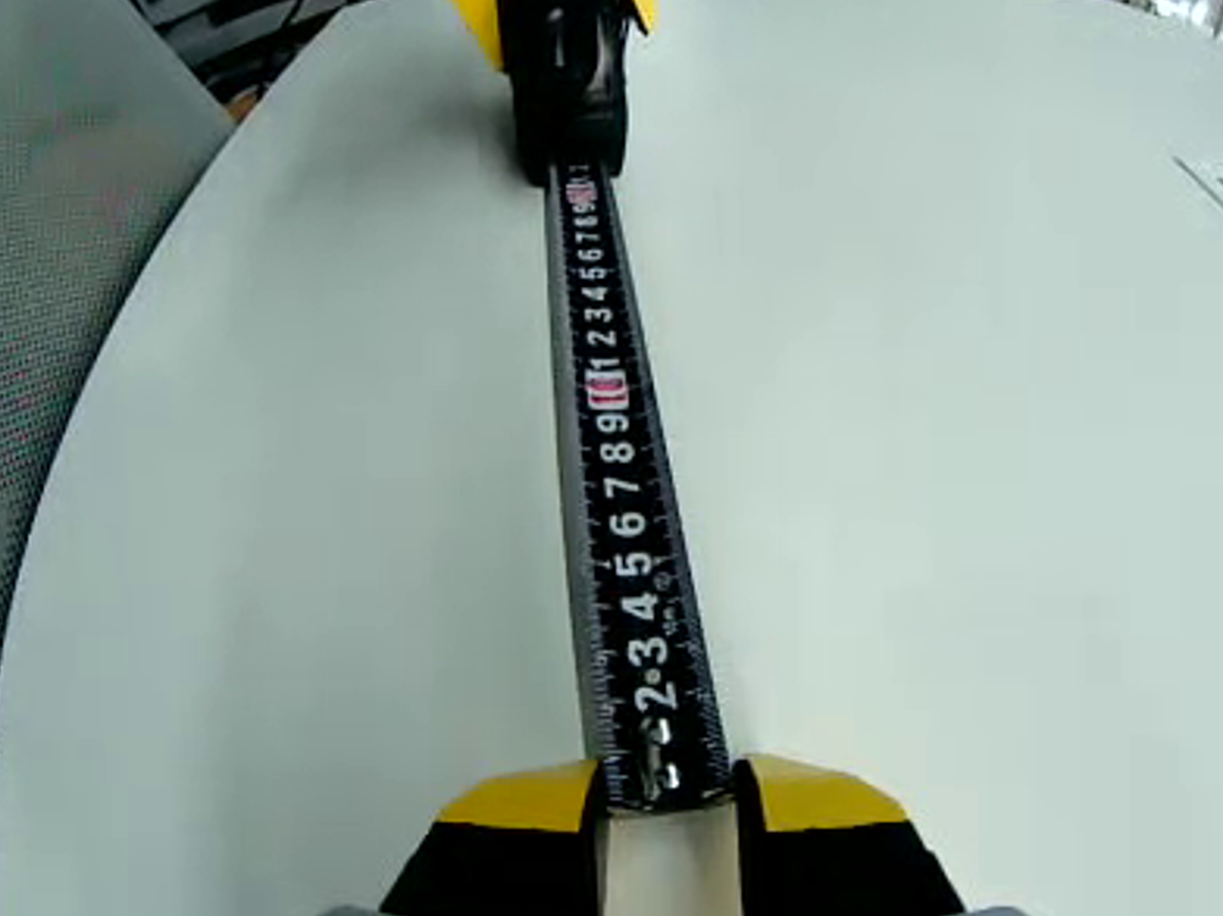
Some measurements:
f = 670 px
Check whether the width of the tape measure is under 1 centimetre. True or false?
false
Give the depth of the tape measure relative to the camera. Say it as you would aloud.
twelve centimetres
